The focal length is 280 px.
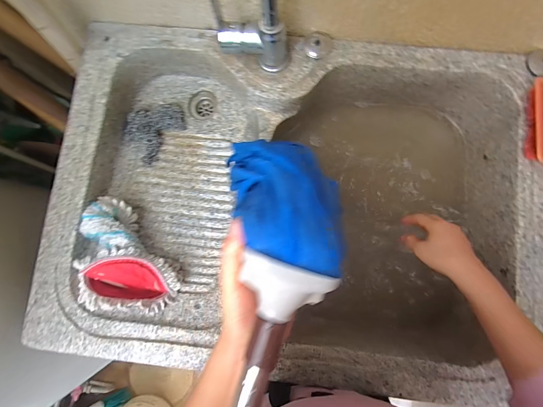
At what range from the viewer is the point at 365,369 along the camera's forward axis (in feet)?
1.329

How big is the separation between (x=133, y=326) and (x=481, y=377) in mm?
507

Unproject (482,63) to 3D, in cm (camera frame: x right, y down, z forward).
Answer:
(33.5, -22.4, 45.5)

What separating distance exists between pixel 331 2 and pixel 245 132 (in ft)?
0.804

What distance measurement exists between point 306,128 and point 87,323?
513 millimetres

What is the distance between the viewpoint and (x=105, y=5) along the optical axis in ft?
1.510

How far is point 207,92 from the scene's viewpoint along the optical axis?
56.0 cm

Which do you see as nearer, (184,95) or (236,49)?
(236,49)

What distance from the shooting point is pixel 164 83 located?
57.2 cm

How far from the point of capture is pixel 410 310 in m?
0.536

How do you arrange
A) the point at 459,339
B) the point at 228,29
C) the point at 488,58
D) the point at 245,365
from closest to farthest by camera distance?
the point at 245,365 < the point at 228,29 < the point at 488,58 < the point at 459,339

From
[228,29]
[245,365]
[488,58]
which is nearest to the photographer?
[245,365]

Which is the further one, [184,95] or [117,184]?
[184,95]

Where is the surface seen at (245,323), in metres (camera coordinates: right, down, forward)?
(-0.023, 0.105, 0.247)

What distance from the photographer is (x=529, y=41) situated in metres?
0.429

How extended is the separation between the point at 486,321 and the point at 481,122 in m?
0.371

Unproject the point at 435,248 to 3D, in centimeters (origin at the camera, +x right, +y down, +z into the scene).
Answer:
(22.8, 6.2, 39.8)

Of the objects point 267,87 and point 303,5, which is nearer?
point 303,5

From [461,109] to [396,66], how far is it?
18.4 cm

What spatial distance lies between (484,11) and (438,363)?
49.5 cm

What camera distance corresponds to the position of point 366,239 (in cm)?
56.7

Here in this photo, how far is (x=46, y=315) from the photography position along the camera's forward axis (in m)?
0.430

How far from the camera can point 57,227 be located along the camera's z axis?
1.463 ft
